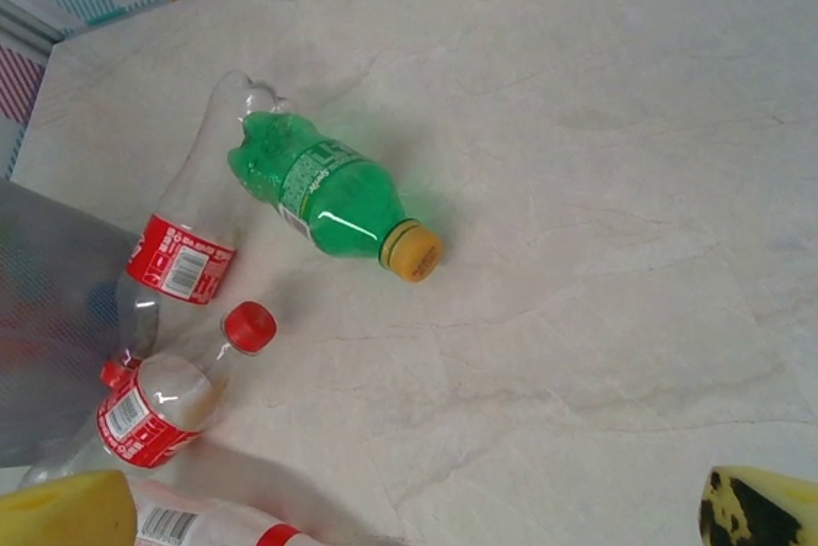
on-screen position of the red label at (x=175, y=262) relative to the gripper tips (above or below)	Above.
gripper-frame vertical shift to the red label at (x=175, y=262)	Down 9 centimetres.
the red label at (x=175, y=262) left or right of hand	Left.
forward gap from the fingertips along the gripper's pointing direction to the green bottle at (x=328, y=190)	24 centimetres.
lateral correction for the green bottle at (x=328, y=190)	Left.
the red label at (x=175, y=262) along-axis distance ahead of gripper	29 centimetres.
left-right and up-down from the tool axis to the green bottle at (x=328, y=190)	Left 5 centimetres and down 2 centimetres.
